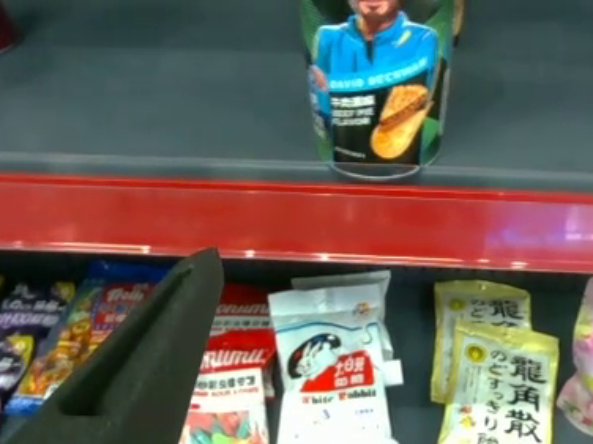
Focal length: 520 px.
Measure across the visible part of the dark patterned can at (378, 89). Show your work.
Real size ≈ 6.2 cm
Edges: (309, 89), (447, 89)
Size in pixels = 447 - 309 = 138 px
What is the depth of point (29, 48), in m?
0.374
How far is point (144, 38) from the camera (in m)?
0.381
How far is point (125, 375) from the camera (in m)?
0.086
